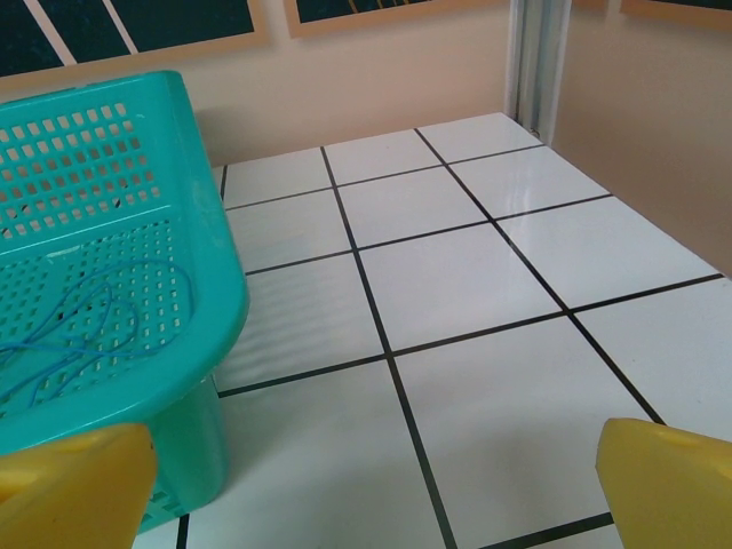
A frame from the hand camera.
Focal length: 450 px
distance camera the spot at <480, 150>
Maybe 41.2 cm.
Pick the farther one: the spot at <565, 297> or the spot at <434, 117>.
It's the spot at <434, 117>.
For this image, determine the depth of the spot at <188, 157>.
I'd say 19.7 cm.
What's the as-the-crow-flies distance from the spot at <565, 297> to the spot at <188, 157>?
Around 20.6 cm, point to point.
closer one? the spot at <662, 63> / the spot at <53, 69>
It looks like the spot at <662, 63> is nearer.
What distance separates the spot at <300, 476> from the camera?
It's 18.8 cm away.
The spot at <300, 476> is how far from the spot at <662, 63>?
37.2 cm
